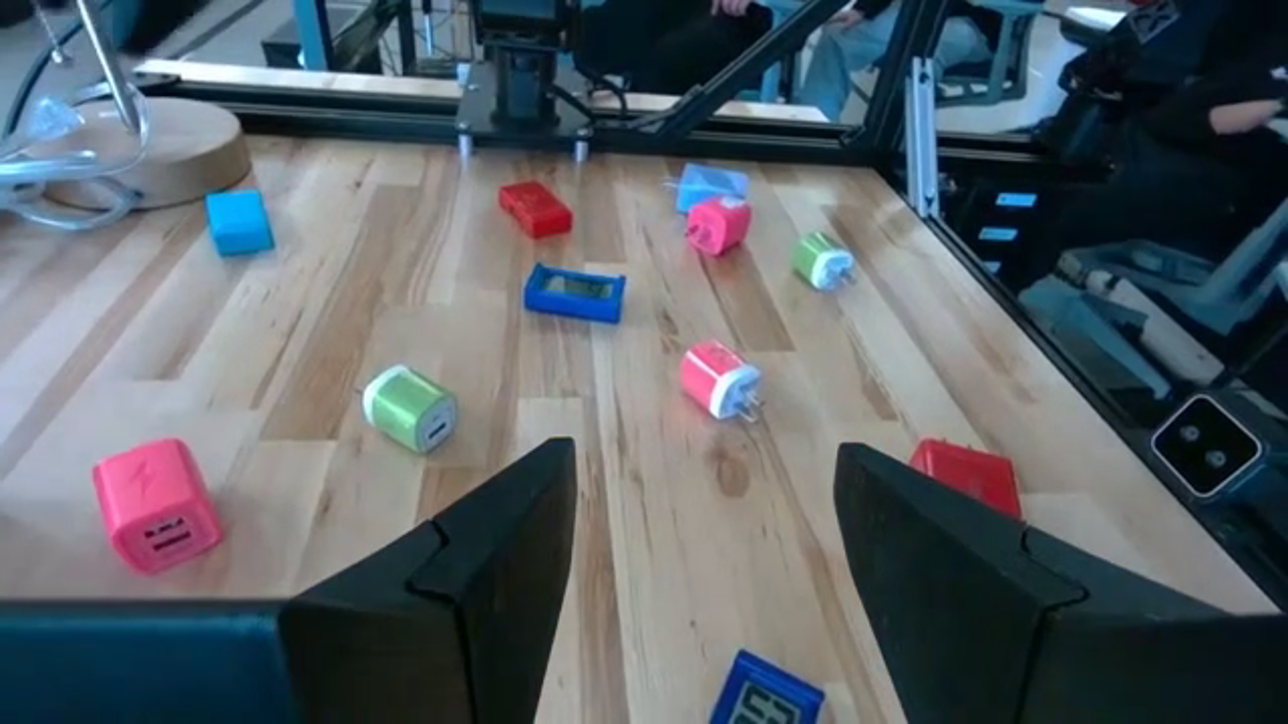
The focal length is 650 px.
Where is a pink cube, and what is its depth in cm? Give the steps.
Position in the image: (153, 501)
Edges: (130, 447), (178, 565)
Span in pixels = √((178 - 130)² + (565 - 447)²) = 127 px
Real span ≈ 5.2 cm
Distance = focal length · real span / span in pixels = 650 · 5.2 / 127 = 26.6 cm
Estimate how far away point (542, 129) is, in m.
0.603
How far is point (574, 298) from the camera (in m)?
0.418
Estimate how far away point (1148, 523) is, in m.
0.341
